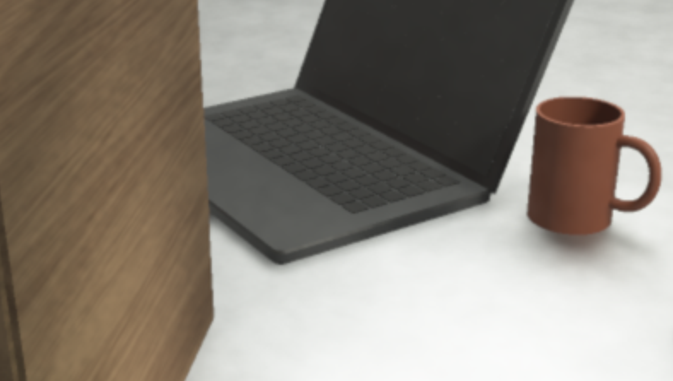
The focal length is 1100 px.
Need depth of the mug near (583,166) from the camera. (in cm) 85.8
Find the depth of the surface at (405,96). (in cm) 102.9
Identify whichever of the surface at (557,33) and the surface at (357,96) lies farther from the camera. surface at (357,96)
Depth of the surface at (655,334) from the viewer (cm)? 74.9
